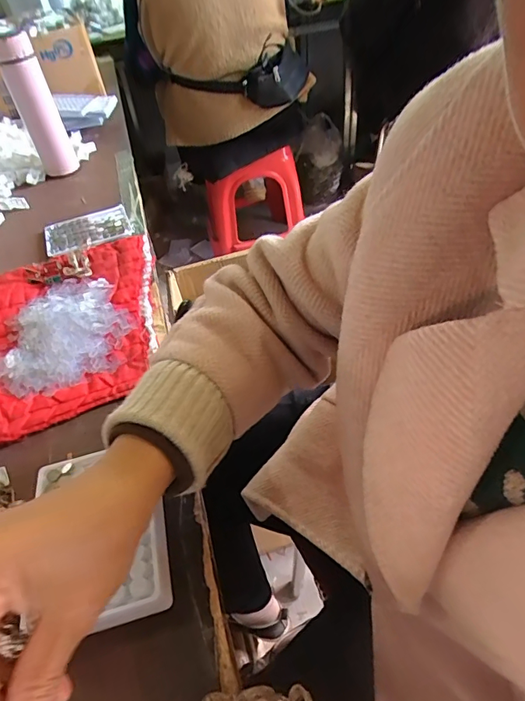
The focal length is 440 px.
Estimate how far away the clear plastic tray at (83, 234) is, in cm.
67.7
